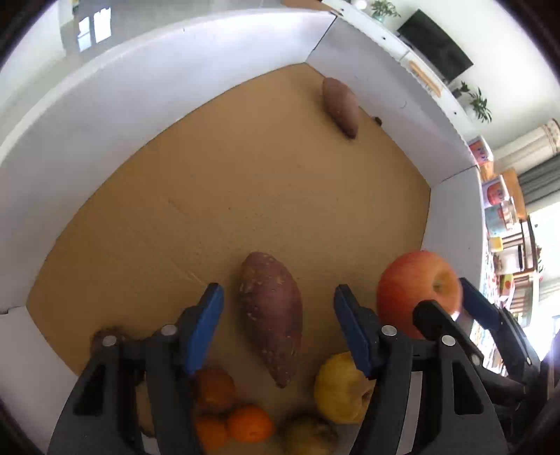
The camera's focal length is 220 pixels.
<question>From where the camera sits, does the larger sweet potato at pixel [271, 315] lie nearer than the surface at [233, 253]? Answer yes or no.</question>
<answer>yes</answer>
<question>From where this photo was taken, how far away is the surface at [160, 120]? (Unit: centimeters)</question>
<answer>around 14.1 cm</answer>
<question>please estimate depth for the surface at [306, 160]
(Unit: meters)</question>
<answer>around 0.181 m</answer>
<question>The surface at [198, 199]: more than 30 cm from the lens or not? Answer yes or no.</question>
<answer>no</answer>
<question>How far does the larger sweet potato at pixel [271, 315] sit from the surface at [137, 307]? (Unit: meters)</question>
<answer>around 0.084 m</answer>
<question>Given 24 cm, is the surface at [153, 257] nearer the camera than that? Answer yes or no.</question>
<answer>yes</answer>
